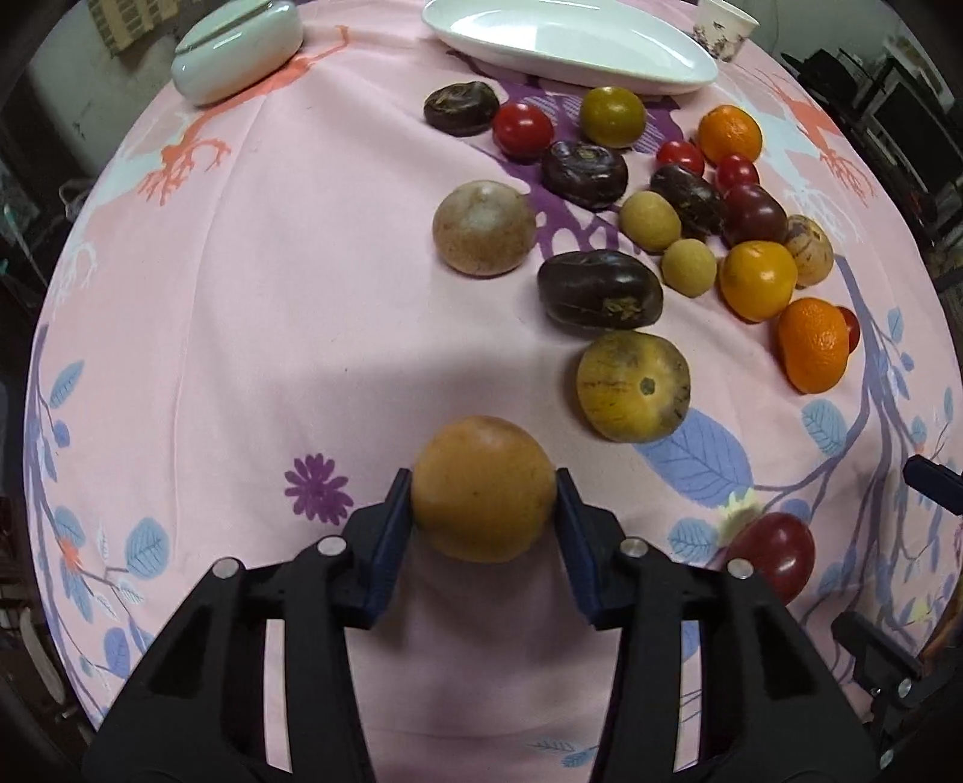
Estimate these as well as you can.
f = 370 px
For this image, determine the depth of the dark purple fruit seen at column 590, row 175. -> 14.1 centimeters
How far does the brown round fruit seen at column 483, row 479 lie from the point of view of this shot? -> 10.0 centimeters
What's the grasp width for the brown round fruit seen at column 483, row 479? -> 4.3 centimeters
